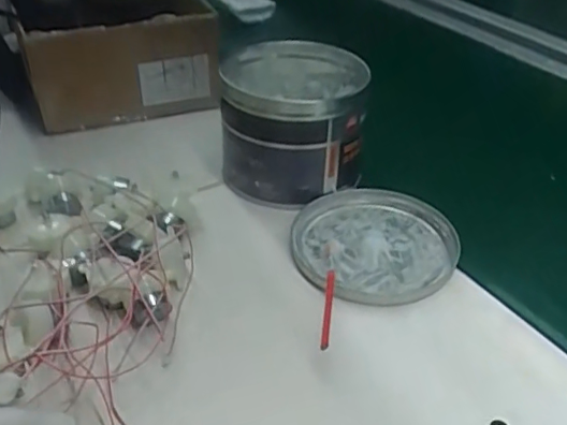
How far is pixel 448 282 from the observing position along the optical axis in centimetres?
44.6

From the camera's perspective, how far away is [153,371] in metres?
0.378

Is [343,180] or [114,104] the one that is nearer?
[343,180]

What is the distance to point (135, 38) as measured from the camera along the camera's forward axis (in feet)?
2.048

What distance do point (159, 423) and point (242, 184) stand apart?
236 mm

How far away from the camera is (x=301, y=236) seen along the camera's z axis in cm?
48.4

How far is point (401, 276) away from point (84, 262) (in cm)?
22.8

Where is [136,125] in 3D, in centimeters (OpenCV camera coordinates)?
(-14.9, -8.9, 62.7)

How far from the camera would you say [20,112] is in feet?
2.024

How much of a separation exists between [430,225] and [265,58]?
8.51 inches

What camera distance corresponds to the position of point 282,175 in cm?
50.9

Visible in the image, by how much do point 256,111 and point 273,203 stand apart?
86mm

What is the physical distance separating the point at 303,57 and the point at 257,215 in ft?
0.536

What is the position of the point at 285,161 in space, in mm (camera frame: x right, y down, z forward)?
(1, -42, 501)

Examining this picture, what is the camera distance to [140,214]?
0.455 meters

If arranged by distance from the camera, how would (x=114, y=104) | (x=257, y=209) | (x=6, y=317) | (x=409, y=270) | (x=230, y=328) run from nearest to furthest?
(x=6, y=317) < (x=230, y=328) < (x=409, y=270) < (x=257, y=209) < (x=114, y=104)

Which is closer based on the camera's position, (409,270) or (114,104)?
(409,270)

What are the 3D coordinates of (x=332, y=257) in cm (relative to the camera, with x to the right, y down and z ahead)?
(3.8, 3.4, 46.9)

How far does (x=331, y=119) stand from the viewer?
48.3 centimetres

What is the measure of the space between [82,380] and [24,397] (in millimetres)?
35

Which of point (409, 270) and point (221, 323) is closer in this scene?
point (221, 323)

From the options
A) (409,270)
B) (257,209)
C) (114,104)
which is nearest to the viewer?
(409,270)

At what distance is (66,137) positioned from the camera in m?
0.603
